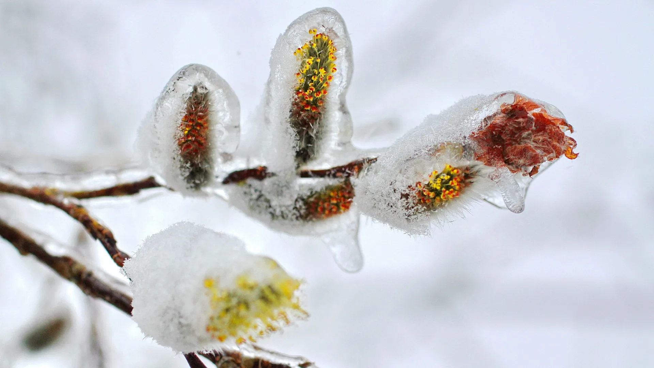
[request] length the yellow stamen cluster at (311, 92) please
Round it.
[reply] 1 inch.
